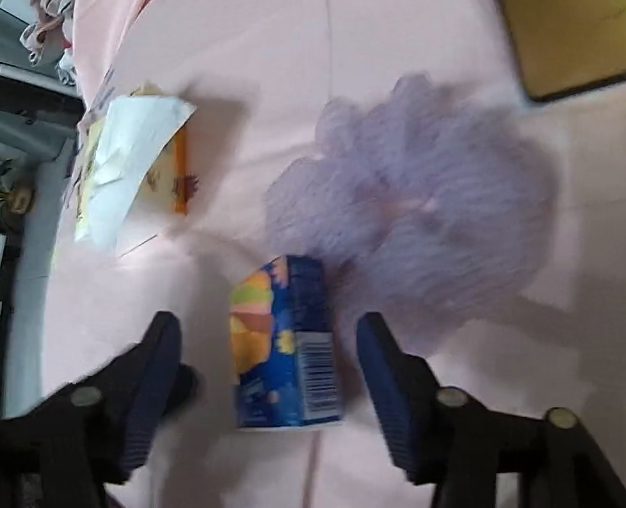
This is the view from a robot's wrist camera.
### Distance from camera: which is greater, the spot at (287, 347) or point (251, 455)?
point (251, 455)

### Would point (19, 349) be farther from the viewpoint than point (369, 80)? Answer yes or no.
Yes.

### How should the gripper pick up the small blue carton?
Close the fingers gently on its two sides so the carton isn't crushed.

### Give me the range from the camera to point (276, 467). Measure in millimeters. No need to be exact. Leave out the unit.
175

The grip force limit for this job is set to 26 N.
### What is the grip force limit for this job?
26 N

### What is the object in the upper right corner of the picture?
A flat gold-coloured object with a dark edge

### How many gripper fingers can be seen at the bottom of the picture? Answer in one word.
Two

### What's the length of the vector from the spot at (287, 347) to point (276, 467), in millimeters? No need to be exact. Leave out the unit.
74

